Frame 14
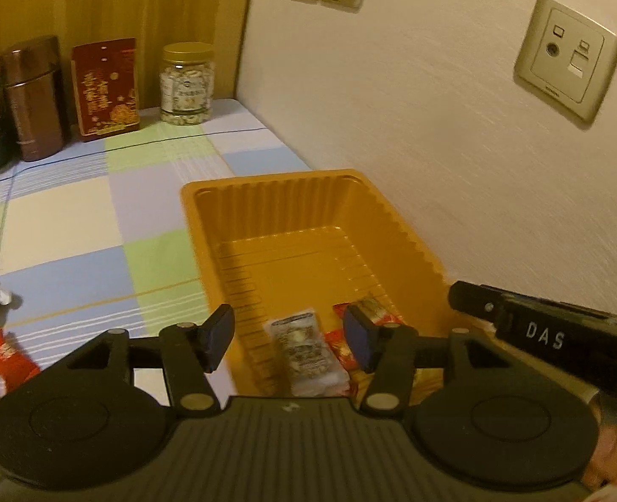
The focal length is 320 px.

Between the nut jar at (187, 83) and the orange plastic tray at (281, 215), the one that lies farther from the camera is the nut jar.
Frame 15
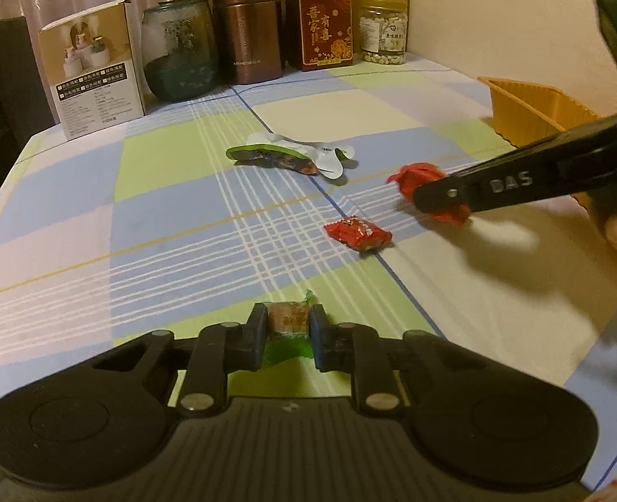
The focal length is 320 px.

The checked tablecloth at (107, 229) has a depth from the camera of 8.8 in.
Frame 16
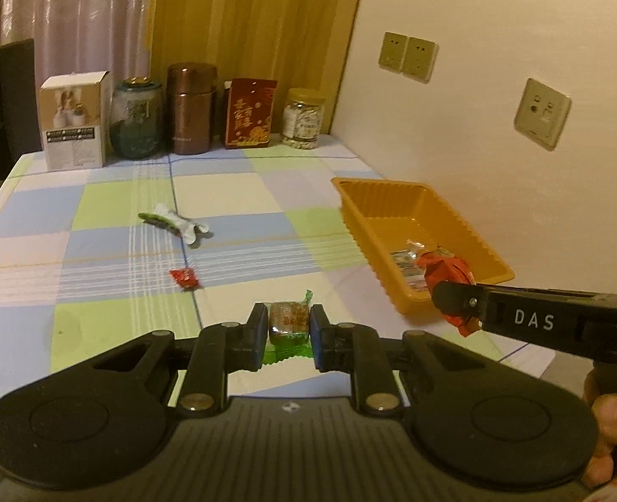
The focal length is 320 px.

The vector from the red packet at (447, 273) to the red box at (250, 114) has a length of 23.4 in.
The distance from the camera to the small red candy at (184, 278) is 14.0 in.
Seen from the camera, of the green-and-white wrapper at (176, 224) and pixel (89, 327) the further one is the green-and-white wrapper at (176, 224).
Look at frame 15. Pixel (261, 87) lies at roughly 17.5 in from the camera.
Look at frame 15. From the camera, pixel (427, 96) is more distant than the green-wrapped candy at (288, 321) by 10.8 in.
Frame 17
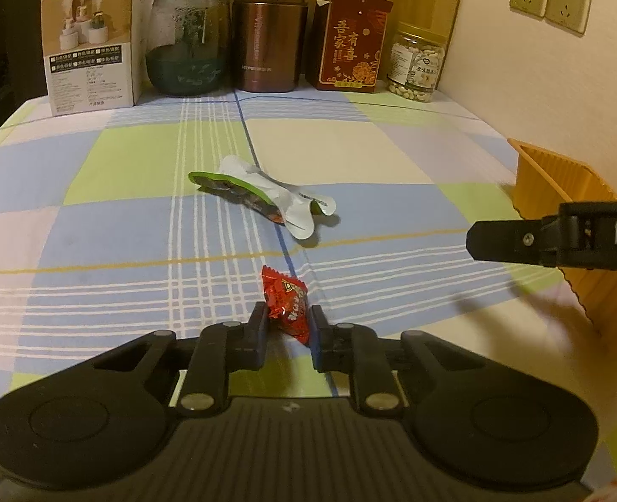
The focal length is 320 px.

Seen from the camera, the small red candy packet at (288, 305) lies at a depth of 6.2 in.
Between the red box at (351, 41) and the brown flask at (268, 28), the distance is 5.2 in.
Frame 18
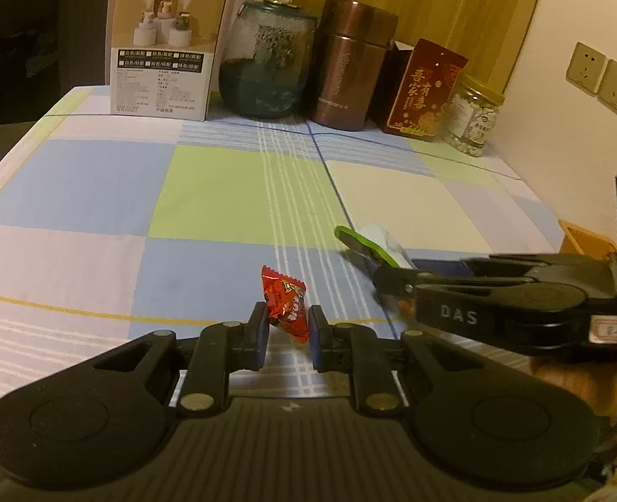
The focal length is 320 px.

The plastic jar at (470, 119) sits 19.1 in from the camera.
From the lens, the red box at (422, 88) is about 16.8 in away.
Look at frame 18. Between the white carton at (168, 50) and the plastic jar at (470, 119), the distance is 19.7 in.
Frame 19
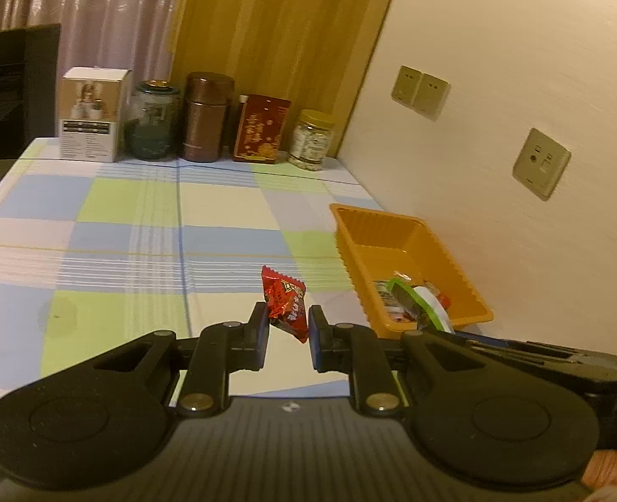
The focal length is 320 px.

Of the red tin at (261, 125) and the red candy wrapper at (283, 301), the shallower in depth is the red candy wrapper.
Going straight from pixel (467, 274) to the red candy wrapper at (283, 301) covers 19.1 in.
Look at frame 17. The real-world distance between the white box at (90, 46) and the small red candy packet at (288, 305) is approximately 15.5 in.
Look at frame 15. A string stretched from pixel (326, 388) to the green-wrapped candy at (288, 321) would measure 1.6 in.
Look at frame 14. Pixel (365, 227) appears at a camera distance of 14.1 in.
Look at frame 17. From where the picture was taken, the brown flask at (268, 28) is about 14.1 in away.
